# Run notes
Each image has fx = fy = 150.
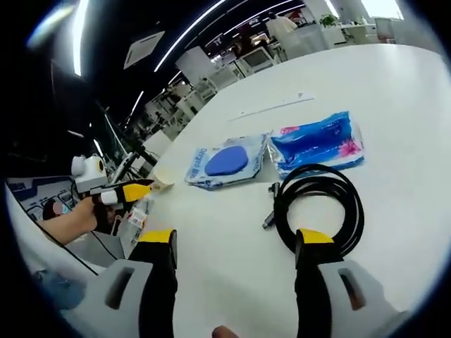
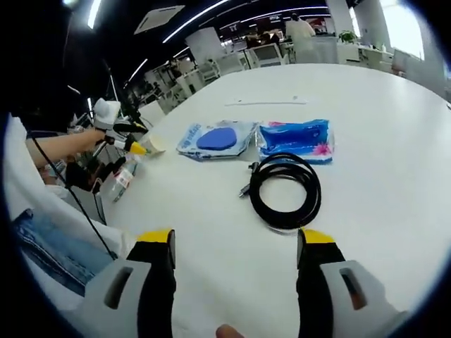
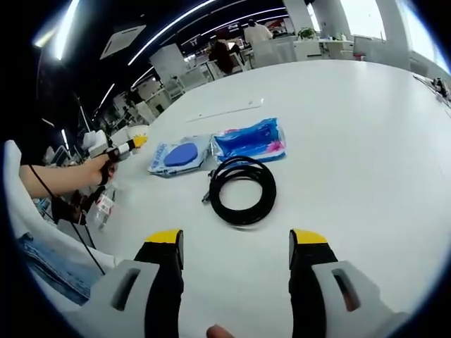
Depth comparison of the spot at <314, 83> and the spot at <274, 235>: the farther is the spot at <314, 83>.
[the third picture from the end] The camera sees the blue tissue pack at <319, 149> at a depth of 0.19 m.
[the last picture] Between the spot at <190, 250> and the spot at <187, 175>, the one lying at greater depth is the spot at <187, 175>.
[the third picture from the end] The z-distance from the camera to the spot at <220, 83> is 2.61 m.
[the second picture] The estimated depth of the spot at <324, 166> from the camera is 0.20 m.
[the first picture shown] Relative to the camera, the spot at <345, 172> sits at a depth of 0.15 m.
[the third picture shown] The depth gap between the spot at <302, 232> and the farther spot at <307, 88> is 0.29 m.
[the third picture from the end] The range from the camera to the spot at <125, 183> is 0.20 m.
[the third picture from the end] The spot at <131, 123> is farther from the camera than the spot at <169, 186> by 3.96 m.
